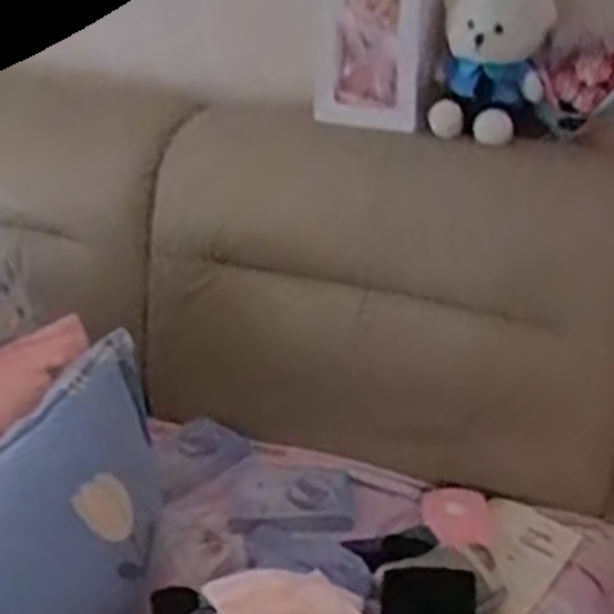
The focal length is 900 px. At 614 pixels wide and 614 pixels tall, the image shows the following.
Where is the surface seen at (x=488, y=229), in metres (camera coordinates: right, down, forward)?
(0.351, -0.149, 1.724)

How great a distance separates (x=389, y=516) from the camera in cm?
160.1

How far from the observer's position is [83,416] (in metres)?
1.260

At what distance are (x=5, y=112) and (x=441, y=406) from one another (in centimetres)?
112.6

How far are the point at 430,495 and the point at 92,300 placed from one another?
36.61 inches

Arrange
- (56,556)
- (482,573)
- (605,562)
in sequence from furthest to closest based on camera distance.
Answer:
(605,562) → (482,573) → (56,556)

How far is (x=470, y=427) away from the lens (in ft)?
6.146

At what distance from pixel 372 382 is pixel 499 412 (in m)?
0.332

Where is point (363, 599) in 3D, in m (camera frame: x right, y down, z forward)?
(0.084, 0.439, 1.324)

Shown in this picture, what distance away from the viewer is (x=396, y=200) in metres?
1.854

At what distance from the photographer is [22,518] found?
117.4 centimetres

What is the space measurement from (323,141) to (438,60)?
282 mm

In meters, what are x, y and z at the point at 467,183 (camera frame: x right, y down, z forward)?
(0.316, -0.243, 1.766)

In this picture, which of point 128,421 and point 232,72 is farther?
point 232,72

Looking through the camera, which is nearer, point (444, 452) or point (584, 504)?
point (584, 504)

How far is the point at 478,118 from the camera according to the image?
170.6cm

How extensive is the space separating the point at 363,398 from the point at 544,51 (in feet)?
2.752

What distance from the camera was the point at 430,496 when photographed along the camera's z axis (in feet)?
4.963

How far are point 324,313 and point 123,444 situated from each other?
0.825 meters

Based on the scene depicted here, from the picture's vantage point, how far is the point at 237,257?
2.056 meters

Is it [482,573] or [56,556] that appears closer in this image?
[56,556]

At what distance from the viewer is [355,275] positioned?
196.7cm

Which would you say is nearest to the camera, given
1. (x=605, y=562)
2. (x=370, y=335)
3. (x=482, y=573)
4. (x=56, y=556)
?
(x=56, y=556)
